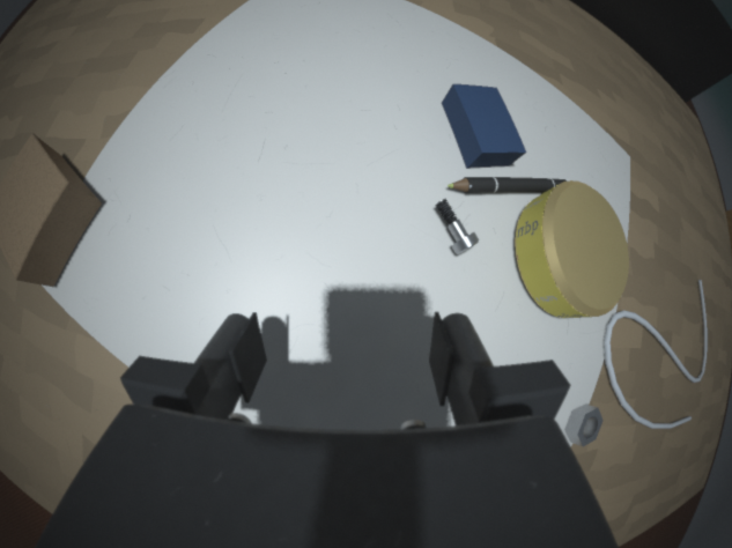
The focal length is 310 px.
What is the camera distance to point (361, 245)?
160mm

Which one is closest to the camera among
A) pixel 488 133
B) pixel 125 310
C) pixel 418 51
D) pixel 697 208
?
pixel 125 310

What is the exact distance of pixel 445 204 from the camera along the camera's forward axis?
160mm

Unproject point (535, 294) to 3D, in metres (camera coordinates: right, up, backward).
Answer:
(0.101, -0.012, -0.163)

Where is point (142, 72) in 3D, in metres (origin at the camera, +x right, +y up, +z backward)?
(-0.169, 0.153, -0.155)

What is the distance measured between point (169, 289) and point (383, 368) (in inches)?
4.74

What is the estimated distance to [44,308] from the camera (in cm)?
12.2

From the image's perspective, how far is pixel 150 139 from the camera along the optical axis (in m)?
0.149

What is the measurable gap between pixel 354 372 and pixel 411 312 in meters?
0.043

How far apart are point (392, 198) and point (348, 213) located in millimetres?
26

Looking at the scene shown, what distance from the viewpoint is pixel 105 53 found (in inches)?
5.94

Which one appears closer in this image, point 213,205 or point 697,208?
point 213,205

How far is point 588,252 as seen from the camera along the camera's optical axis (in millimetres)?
145

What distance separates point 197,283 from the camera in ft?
0.470

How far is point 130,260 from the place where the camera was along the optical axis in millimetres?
138

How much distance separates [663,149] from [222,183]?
0.496 metres

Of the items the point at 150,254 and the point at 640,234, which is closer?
the point at 150,254
